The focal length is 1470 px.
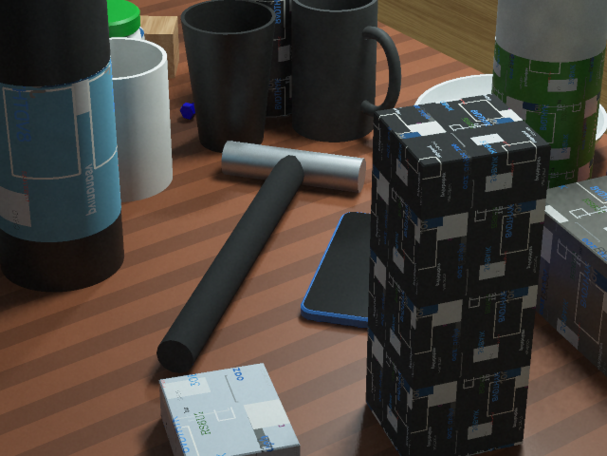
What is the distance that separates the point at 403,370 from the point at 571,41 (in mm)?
280

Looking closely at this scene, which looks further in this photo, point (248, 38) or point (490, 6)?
point (490, 6)

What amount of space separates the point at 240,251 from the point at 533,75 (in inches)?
9.17

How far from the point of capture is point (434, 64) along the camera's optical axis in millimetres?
1357

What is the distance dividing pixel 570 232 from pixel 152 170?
13.64 inches

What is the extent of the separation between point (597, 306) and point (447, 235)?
7.31 inches

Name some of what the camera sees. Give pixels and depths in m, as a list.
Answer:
- box (453,274): 0.794 m
- cup (229,68): 1.154 m

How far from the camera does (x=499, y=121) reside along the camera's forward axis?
2.621ft

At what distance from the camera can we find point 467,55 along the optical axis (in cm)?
355.5

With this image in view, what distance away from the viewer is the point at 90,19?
0.939 meters

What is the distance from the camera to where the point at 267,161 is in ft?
3.751

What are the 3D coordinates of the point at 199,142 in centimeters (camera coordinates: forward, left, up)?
(121.8, 8.6, 7.1)

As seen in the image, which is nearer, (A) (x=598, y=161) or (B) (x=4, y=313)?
(B) (x=4, y=313)

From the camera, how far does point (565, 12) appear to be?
0.970 meters

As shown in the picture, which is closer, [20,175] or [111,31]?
[20,175]

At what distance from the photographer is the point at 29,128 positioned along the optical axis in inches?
37.63

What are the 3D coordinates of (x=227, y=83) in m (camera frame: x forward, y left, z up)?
(1.161, 0.060, 0.114)

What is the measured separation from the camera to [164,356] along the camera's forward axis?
93.0cm
